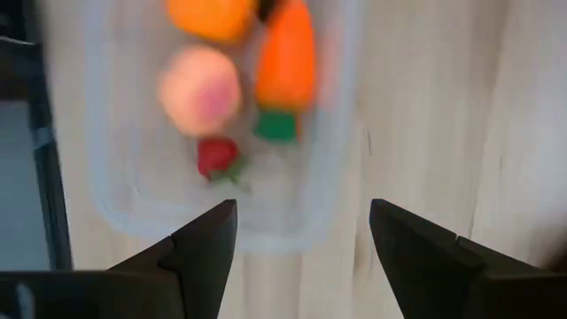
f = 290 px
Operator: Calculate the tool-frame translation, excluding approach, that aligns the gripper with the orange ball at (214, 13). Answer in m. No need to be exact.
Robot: Left 0.05 metres, then up 0.08 metres.
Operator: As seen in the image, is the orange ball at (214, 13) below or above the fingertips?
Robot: Above.
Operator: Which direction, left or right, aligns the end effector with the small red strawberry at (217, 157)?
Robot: Left.
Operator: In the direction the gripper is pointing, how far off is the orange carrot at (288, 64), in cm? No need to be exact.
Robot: 9 centimetres.
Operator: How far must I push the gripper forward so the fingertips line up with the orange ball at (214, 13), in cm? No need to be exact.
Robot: 9 centimetres.
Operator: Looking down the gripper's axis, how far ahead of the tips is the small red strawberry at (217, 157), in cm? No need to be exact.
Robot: 9 centimetres.
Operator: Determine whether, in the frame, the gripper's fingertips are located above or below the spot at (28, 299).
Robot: Above.
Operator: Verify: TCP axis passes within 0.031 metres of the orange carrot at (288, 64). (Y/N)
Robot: N.
